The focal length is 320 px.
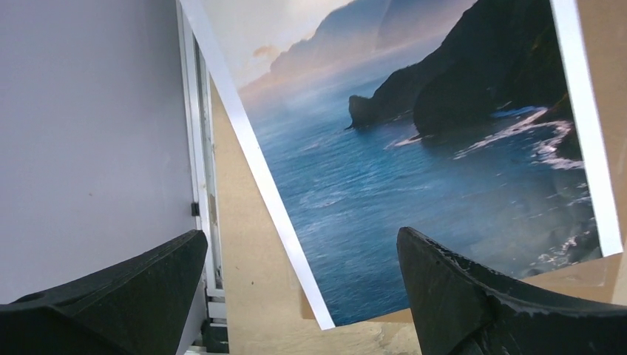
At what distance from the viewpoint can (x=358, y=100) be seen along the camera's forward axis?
281 millimetres

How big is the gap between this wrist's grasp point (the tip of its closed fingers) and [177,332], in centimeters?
6.3

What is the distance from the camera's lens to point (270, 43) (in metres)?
0.276

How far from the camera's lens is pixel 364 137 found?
28.9 centimetres

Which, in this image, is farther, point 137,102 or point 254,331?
point 254,331

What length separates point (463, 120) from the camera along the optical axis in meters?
0.277

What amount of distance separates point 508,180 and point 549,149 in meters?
0.042

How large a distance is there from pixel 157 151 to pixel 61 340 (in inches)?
10.80

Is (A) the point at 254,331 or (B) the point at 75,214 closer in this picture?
(B) the point at 75,214

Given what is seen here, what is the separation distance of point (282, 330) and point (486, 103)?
1.015 ft

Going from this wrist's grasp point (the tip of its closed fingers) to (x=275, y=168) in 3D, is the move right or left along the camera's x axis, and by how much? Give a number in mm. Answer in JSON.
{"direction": "left", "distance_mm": 33}

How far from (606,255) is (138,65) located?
46.5cm

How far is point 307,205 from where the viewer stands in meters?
0.310

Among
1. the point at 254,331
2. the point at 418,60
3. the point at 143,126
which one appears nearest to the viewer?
the point at 418,60

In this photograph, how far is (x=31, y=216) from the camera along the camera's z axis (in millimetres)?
192

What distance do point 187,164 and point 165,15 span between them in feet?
0.456

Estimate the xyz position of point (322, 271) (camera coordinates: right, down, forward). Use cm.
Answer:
(0.4, 9.3, 32.6)

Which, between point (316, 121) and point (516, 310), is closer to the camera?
point (516, 310)

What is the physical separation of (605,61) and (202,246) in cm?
33.3

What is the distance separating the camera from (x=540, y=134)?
27.4 centimetres

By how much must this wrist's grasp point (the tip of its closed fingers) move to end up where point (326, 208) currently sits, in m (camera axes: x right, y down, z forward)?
(0.016, 0.002, 0.161)

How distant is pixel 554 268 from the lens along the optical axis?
30.3 cm

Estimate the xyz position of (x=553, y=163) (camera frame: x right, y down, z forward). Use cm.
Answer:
(20.8, -1.6, 27.9)

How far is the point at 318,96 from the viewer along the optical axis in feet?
0.930

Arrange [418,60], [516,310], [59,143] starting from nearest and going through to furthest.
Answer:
[516,310], [59,143], [418,60]

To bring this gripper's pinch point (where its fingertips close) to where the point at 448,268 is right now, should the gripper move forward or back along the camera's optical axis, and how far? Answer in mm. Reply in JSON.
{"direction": "back", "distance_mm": 54}

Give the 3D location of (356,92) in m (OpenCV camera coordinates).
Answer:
(0.034, -0.078, 0.279)
